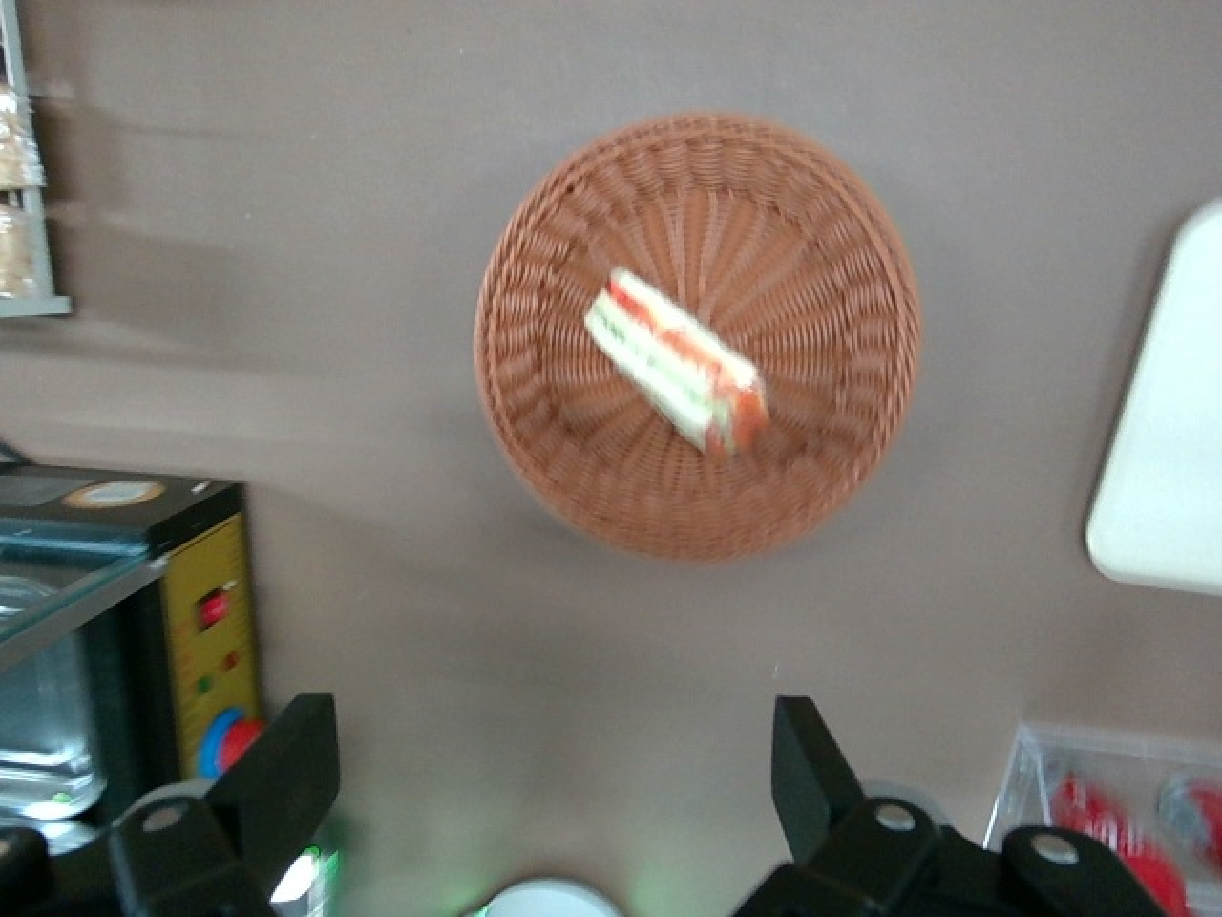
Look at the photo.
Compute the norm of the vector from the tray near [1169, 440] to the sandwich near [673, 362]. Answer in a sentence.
The distance separating the tray and the sandwich is roughly 0.376m.
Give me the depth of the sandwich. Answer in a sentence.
Judging by eye, the sandwich is 0.443m from the camera.
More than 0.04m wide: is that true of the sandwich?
Yes.
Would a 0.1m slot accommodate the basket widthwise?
No.
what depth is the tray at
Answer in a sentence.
The distance between the lens and the tray is 0.528m.
